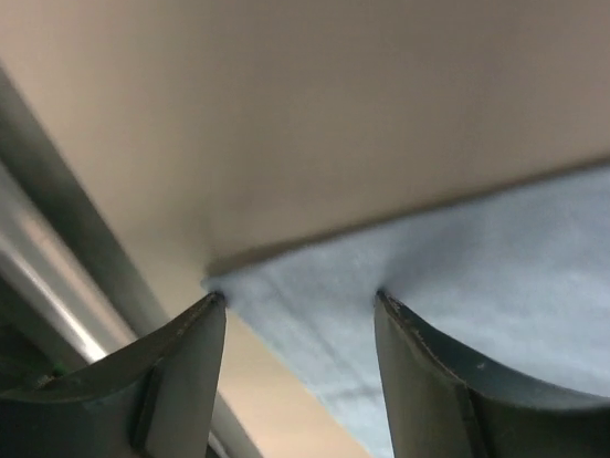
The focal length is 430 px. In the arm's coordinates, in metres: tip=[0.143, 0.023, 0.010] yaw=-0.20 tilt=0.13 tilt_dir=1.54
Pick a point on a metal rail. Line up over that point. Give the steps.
Metal rail: pixel (13, 247)
Spot straight below the gripper: (298, 290)
Error right in the picture ≈ -0.098 m
Error up in the picture ≈ 0.017 m
Picture right, in the arm's axes = (cos(yaw), sin(yaw)) = (cos(-0.20), sin(-0.20)) = (0.980, -0.199)
Picture up, in the arm's axes = (-sin(yaw), cos(yaw)) = (0.199, 0.980)
Move = error right · picture right + error up · picture up = -0.098 · (0.980, -0.199) + 0.017 · (0.199, 0.980) = (-0.093, 0.036) m
New position = tip + move = (0.143, 0.023) + (-0.093, 0.036) = (0.050, 0.059) m
Length of the move = √((-0.093)² + 0.036²) = 0.100 m
Lined up to begin with (within 0.02 m)? 0.100 ≥ 0.02, so no
